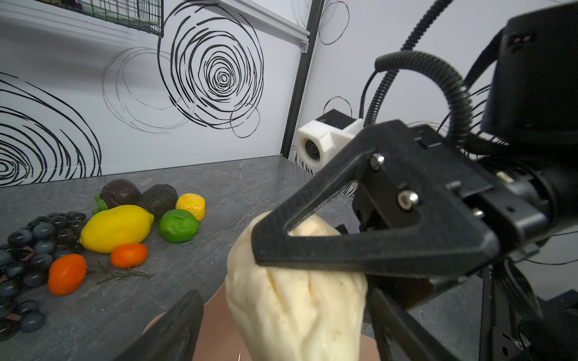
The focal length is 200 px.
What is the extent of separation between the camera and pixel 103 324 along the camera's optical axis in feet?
0.775

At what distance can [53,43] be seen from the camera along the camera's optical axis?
0.382m

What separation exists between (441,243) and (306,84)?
840 mm

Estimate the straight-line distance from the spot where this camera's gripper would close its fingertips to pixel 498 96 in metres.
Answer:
0.158

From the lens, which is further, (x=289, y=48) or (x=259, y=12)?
(x=289, y=48)

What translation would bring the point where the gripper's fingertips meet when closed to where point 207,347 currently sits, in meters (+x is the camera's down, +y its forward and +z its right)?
(0.112, 0.120, -0.083)

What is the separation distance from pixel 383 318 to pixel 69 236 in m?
0.382

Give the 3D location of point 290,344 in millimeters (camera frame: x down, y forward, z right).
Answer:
(49, 66, 1)

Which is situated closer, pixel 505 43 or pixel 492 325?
pixel 505 43

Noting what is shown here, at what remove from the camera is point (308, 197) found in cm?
9.1

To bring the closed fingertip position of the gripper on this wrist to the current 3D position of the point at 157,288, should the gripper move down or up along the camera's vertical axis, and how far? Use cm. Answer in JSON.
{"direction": "down", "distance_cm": 8.8}

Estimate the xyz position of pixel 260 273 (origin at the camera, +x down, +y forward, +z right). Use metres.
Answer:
(0.033, 0.080, -0.011)

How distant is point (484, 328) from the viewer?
0.346 meters

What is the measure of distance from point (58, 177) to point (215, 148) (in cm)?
36.9

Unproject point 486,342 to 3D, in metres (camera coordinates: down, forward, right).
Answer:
(0.240, 0.324, 0.321)

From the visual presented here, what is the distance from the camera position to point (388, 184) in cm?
8.6

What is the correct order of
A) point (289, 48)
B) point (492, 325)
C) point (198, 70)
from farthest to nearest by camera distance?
point (289, 48)
point (198, 70)
point (492, 325)

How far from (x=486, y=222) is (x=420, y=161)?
0.106 feet

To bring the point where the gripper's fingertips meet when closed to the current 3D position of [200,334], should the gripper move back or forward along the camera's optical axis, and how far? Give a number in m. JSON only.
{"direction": "forward", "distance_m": 0.118}

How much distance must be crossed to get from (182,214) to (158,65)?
1.257ft

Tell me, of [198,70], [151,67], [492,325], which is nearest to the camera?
[492,325]

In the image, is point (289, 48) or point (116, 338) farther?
point (289, 48)

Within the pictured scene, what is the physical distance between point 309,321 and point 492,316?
511 mm

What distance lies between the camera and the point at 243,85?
2.195ft

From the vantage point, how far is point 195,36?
52.5 cm

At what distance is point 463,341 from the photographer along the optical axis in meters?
0.320

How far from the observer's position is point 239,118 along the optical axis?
27.90 inches
